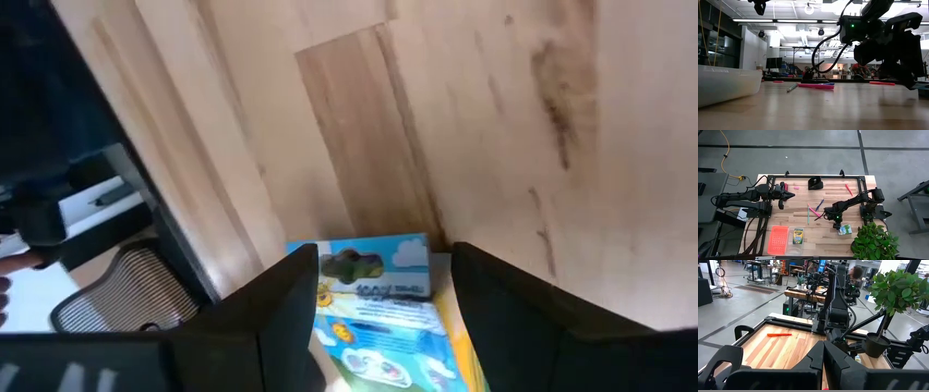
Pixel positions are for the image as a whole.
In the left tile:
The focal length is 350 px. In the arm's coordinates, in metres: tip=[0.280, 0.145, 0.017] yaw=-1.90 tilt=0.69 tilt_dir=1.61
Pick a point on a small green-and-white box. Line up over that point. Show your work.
Small green-and-white box: pixel (381, 315)
Spot straight below the gripper: (405, 239)
Error right in the picture ≈ 0.000 m
Error up in the picture ≈ -0.025 m
Picture right, in the arm's axes = (cos(yaw), sin(yaw)) = (cos(-1.90), sin(-1.90)) = (-0.323, -0.946)
Picture up, in the arm's axes = (-sin(yaw), cos(yaw)) = (0.946, -0.323)
Move = error right × picture right + error up × picture up = 0.000 × (-0.323, -0.946) + (-0.025) × (0.946, -0.323) = (-0.024, 0.008) m
Goal = tip + move = (0.280, 0.145) + (-0.024, 0.008) = (0.256, 0.153) m
Distance to move = √((-0.024)² + 0.008²) = 0.025 m
Lined up before the move (within 0.02 m)? 0.025 ≥ 0.02, so no
